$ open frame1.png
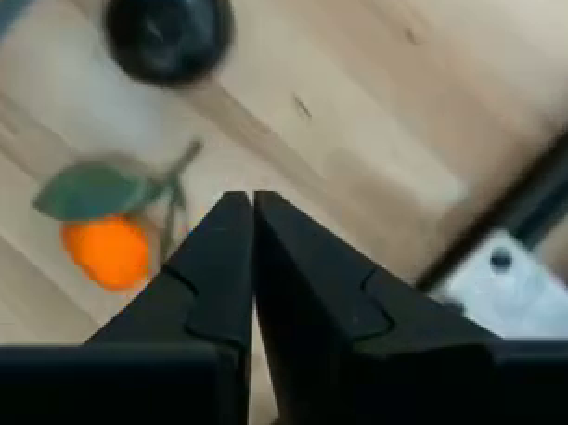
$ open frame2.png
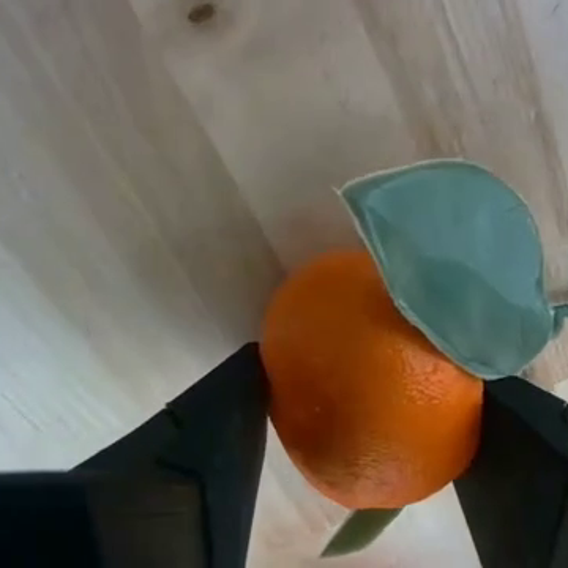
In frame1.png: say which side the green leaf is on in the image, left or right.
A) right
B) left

B

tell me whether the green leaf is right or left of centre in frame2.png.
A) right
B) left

A

